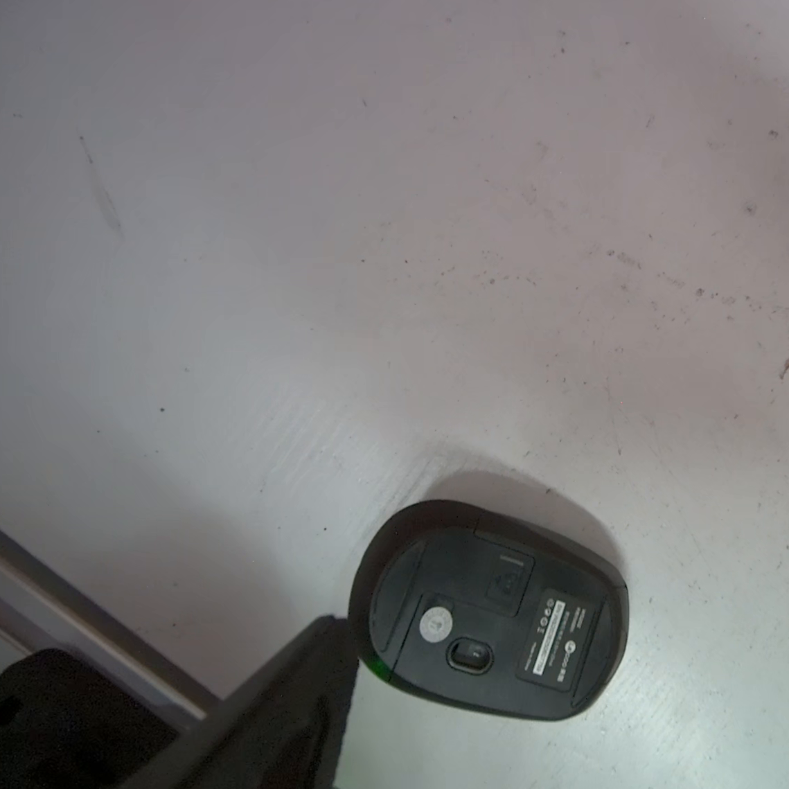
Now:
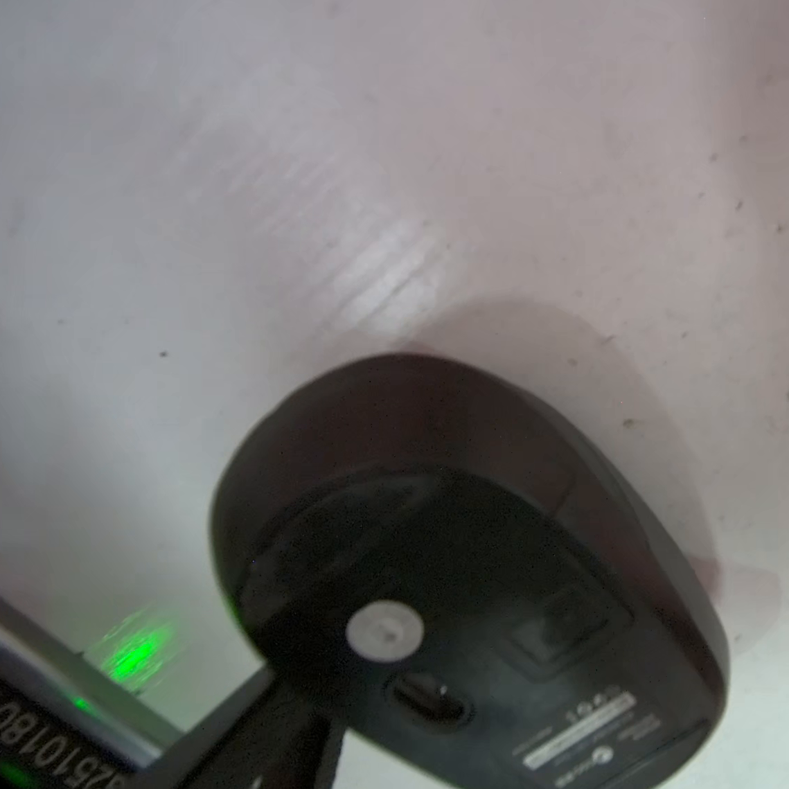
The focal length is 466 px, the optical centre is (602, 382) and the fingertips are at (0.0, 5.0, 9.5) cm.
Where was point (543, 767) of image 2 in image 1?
[545, 670]
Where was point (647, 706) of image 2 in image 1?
[572, 603]
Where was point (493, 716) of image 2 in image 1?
[503, 649]
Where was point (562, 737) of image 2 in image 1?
[543, 645]
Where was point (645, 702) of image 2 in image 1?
[570, 602]
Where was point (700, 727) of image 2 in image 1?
[605, 604]
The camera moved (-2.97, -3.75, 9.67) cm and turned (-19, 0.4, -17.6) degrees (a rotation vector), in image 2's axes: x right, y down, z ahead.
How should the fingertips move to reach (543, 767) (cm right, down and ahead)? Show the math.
Same point in image 1: (545, 670)
Lens distortion: small
With the camera's turn undone = (545, 670) rotated by (19, -0.4, 17.6) degrees = (496, 463)
Shift in y = 463 − 767 = -304 px
Pixels from centre = 463 − 382 = 81 px
Depth = (focal length × move down − pixels from centre × move ahead) / shift = (466 × (-3.75) − 81 × 9.67) / (-304) = (-1747.5 − 783.27) / (-304) = -2530.77 / (-304) = 8.3 cm
Right of the camera ≈ -1.1 cm
Down from the camera ≈ 6.5 cm
Offset = (right, down, depth) − fingertips = (-1.1, 6.5, 8.3) − (0.0, 5.0, 9.5) = (-1.1, 1.5, -1.2) cm
Would the fingertips close on that exact spot? yes
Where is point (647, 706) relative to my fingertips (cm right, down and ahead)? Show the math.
Same point in image 1: (572, 603)
Lens distortion: small
With the camera's turn undone = (572, 603) rotated by (19, -0.4, 17.6) degrees = (534, 419)
Shift in y = 419 − 706 = -287 px
Pixels from centre = 419 − 382 = 37 px
Depth = (focal length × move down − pixels from centre × move ahead) / shift = (466 × (-3.75) − 37 × 9.67) / (-287) = (-1747.5 − 357.79) / (-287) = -2105.29 / (-287) = 7.3 cm
Right of the camera ≈ 0.7 cm
Down from the camera ≈ 4.8 cm
Offset = (right, down, depth) − fingertips = (0.7, 4.8, 7.3) − (0.0, 5.0, 9.5) = (0.7, -0.2, -2.2) cm
Would the fingertips close on that exact spot? maybe
